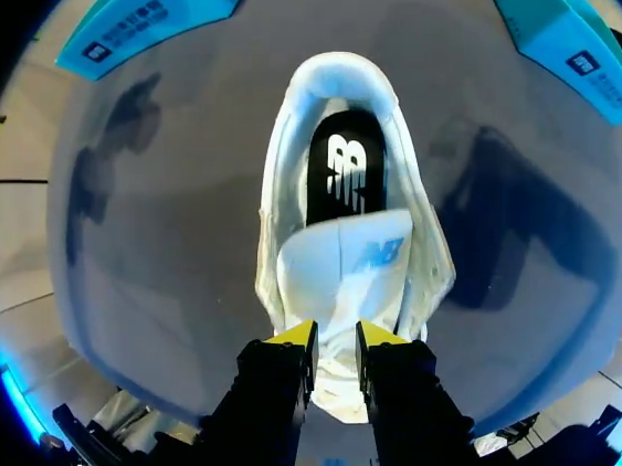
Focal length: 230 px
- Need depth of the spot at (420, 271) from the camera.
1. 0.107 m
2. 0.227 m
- 1.
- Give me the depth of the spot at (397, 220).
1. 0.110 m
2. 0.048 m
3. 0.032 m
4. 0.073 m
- 1.
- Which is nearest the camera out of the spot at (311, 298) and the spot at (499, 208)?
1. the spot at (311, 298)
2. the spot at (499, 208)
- 1.
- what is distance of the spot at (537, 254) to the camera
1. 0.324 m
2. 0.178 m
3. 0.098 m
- 2.
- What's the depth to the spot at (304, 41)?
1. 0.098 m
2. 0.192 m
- 2.
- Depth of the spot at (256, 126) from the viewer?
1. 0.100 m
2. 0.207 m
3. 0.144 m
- 2.
